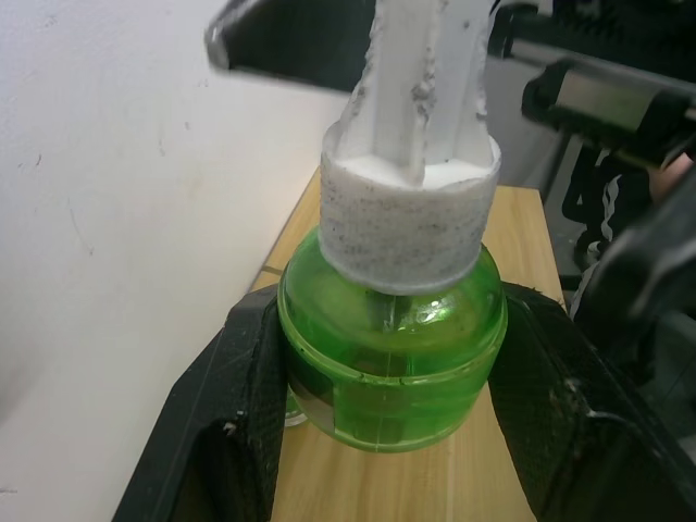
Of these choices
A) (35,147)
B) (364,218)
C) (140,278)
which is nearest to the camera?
(364,218)

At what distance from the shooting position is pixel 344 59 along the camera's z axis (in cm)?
7.7

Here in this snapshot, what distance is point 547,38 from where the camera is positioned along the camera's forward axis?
103 mm

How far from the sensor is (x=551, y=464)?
6.2 centimetres

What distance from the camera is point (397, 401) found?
0.068 metres

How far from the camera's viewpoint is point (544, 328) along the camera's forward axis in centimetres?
6.9

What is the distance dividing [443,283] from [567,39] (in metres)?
0.078

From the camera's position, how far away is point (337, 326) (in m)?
0.066

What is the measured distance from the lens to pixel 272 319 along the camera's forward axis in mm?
73

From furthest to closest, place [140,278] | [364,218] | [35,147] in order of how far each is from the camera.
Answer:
[140,278], [35,147], [364,218]

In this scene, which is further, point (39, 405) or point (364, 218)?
point (39, 405)

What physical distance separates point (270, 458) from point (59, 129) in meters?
0.191

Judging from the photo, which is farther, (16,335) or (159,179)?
(159,179)

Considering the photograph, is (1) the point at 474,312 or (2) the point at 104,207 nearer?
(1) the point at 474,312

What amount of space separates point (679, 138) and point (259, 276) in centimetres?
37.2

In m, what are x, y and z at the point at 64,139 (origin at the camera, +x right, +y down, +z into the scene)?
(-0.128, -0.054, 0.194)

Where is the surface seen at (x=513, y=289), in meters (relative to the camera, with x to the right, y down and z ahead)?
(0.030, 0.006, 0.078)

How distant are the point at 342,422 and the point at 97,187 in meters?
0.198

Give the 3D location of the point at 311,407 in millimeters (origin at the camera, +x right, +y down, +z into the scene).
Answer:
(-6, 27, 77)

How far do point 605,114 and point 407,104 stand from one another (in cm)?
6.8

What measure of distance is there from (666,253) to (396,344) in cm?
5.2

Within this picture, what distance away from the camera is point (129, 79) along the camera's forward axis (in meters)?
0.228

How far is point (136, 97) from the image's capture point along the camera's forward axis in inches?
9.21
